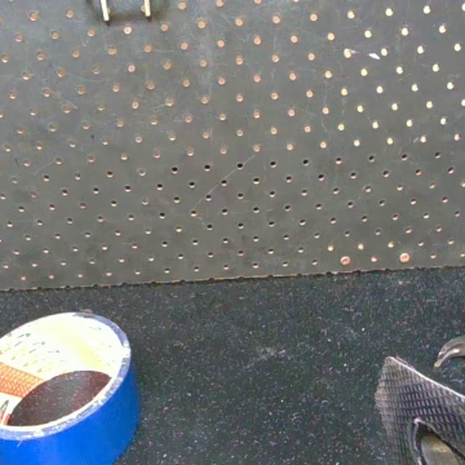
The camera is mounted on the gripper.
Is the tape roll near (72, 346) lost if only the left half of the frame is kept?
No

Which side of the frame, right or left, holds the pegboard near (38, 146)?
Left

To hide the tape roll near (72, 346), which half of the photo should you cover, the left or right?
Left

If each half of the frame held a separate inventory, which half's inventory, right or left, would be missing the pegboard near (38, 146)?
Right

